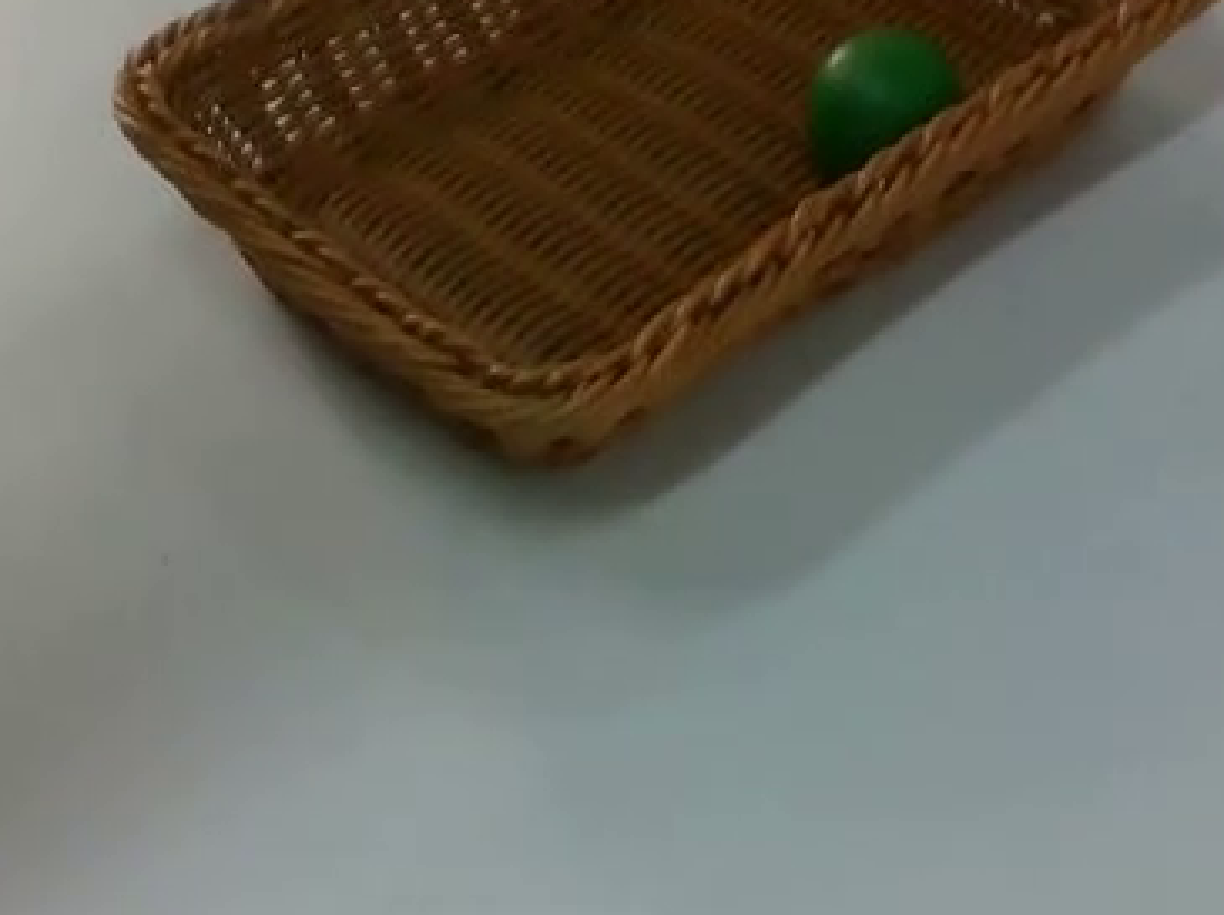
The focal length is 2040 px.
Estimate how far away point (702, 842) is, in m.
0.462
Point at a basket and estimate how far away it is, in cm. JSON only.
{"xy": [494, 139], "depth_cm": 62.4}
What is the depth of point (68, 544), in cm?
53.9
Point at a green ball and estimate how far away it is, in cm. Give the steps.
Position in the image: (883, 82)
Edges: (808, 133), (936, 47)
Span in pixels = sqrt((936 - 808)^2 + (133 - 47)^2) = 154 px
Physical span: about 4.1 cm
Depth = focal length * physical span / span in pixels = 2040 * 4.1 / 154 = 54.3 cm
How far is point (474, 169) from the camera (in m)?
0.614
